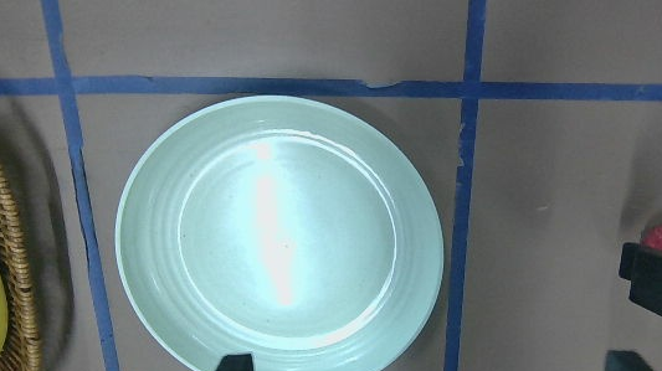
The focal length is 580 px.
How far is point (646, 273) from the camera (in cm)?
29.4
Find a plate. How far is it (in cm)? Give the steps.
Location: (278, 235)
Edges: (123, 194), (436, 296)
Span in pixels = sqrt((436 - 123)^2 + (296 - 194)^2) = 329 px
Physical span: about 19.5 cm
Depth = focal length * physical span / span in pixels = 580 * 19.5 / 329 = 34.4 cm
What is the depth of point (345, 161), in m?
0.347
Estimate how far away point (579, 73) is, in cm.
33.7
